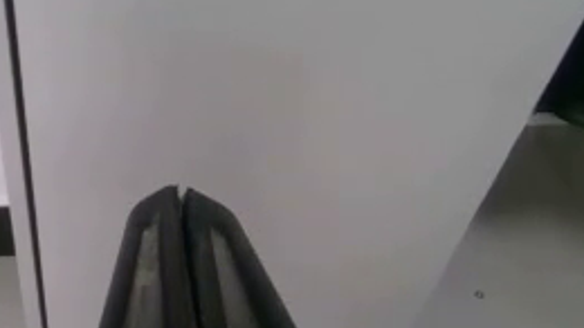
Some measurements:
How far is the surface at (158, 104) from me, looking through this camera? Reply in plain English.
28.7 cm from the camera.
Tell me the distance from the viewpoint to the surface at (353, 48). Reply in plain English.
Roughly 29.4 cm from the viewpoint.
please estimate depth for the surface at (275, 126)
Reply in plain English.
The camera is 31.1 cm from the surface at (275, 126).
